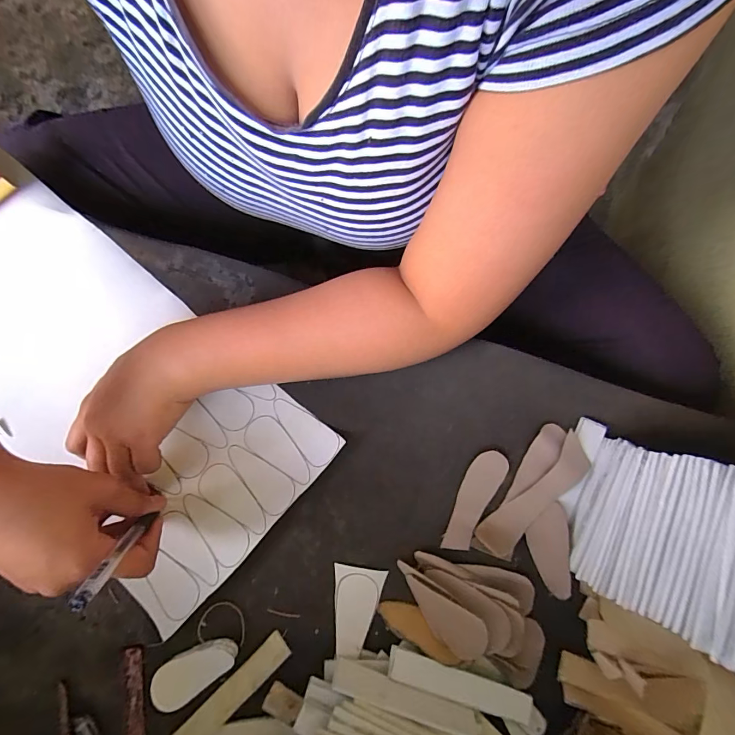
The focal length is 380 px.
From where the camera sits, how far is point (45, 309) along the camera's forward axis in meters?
0.364

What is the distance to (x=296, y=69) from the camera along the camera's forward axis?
215mm

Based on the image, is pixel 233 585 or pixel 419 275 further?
pixel 233 585

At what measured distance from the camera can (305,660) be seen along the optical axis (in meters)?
0.303

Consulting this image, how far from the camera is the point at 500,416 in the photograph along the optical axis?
329 mm

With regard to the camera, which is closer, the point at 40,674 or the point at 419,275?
the point at 419,275

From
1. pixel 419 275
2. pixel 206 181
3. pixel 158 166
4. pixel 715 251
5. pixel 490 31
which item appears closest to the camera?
pixel 490 31

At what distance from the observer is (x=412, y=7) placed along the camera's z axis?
0.164 meters

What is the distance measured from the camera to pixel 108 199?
0.412 meters

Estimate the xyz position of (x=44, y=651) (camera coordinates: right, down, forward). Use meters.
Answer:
(-0.261, 0.230, 0.311)

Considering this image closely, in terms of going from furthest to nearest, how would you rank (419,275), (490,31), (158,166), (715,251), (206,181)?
(715,251) → (158,166) → (206,181) → (419,275) → (490,31)

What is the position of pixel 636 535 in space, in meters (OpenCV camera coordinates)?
(0.186, 0.116, 0.266)

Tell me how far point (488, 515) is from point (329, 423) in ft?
0.495

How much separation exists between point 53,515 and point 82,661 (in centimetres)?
17.2

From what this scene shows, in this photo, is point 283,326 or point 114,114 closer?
point 283,326

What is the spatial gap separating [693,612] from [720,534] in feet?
0.160

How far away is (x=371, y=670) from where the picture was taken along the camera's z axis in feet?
0.927

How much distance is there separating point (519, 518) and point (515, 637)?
8.5cm

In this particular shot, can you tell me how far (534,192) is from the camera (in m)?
0.191

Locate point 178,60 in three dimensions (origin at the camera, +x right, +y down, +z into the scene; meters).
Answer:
(-0.107, -0.174, 0.218)

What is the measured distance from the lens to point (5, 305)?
1.195ft

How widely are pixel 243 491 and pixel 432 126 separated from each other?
0.979 feet

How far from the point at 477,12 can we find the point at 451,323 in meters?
0.162
